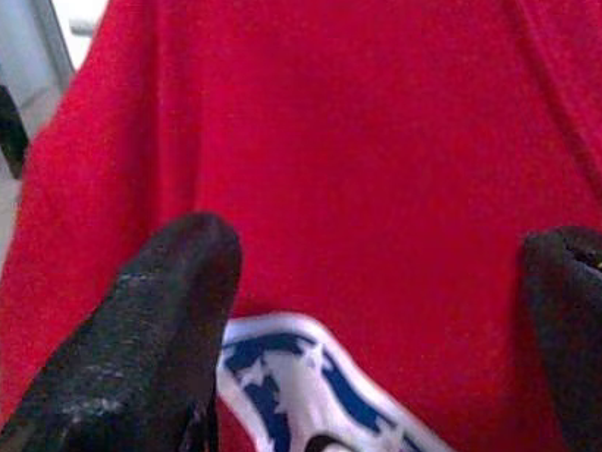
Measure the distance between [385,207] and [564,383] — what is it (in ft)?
0.147

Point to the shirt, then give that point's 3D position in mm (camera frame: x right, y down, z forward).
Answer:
(357, 115), at (11, -21, 114)

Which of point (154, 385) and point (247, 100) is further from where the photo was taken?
point (247, 100)

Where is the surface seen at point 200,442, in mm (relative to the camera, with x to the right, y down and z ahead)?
(-13, 28, 79)

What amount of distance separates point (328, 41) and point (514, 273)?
5.6 centimetres

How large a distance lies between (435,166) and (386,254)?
0.065 feet

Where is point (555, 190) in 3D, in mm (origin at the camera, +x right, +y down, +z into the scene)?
(44, -6, 100)

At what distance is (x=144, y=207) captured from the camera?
0.149 metres

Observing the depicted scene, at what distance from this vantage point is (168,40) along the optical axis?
0.133 meters

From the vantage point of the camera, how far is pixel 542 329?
3.55 inches

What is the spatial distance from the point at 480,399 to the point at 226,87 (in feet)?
0.263

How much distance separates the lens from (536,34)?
0.099 meters

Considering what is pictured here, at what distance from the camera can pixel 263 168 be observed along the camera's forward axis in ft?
0.405

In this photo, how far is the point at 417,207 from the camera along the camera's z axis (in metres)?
0.110

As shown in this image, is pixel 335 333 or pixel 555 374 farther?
pixel 335 333

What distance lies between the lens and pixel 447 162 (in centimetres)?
10.6

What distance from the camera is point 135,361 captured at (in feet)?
0.207

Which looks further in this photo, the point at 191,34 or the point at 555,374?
the point at 191,34
